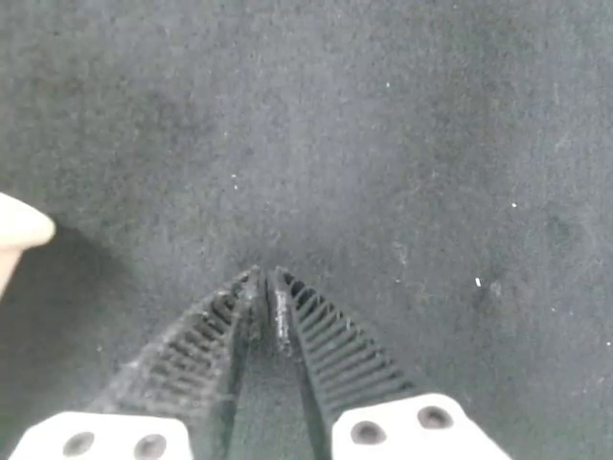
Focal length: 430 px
i need the depth for the point at (330, 398)
Report lengths in mm.

84

i need the depth for the point at (351, 198)
Report lengths in mm.

138

i need the depth for the point at (550, 193)
Report lengths in mm.

153

i need the depth for the point at (393, 150)
Report lengths in mm.

141

